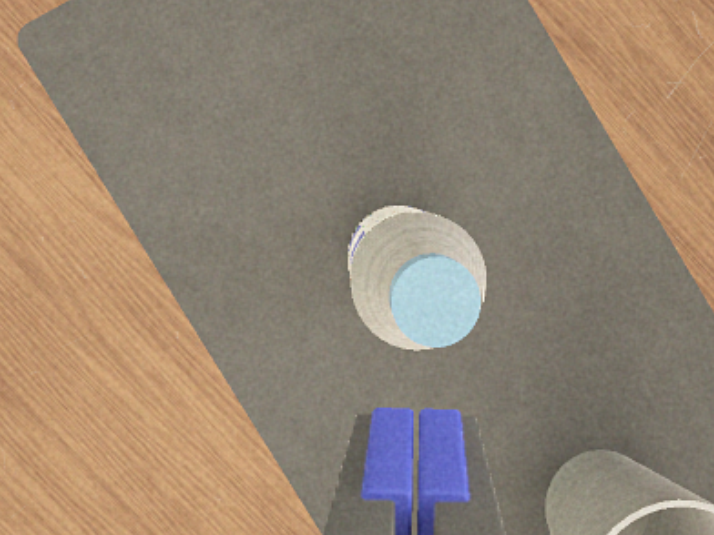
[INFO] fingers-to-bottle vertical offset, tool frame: 0.1 cm up
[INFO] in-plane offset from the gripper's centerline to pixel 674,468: 15.0 cm to the right, then 16.5 cm down
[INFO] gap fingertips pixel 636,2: 35.1 cm
